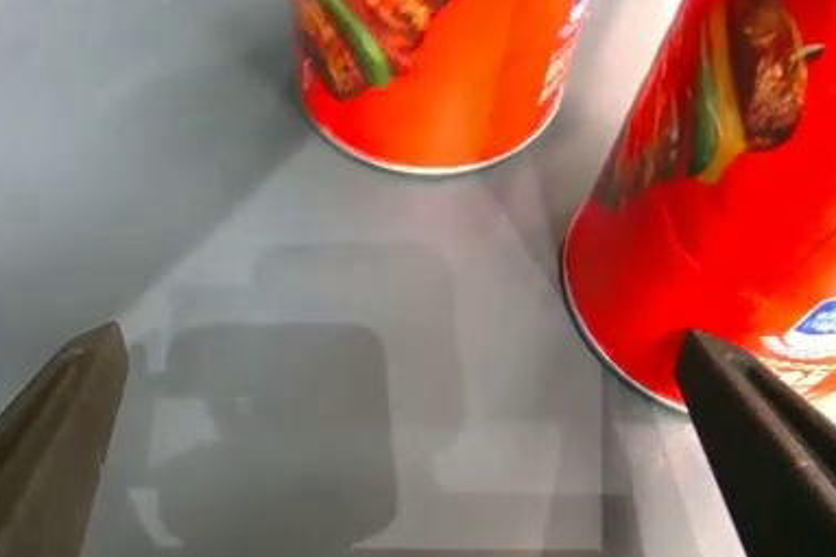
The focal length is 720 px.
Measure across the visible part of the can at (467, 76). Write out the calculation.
Physical size ~ 6.1 cm
Opposite edges: (300, 76), (566, 76)
Size in the image = 566 - 300 = 266 px
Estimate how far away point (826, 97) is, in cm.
8.6
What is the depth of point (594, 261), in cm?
14.2
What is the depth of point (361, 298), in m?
0.160
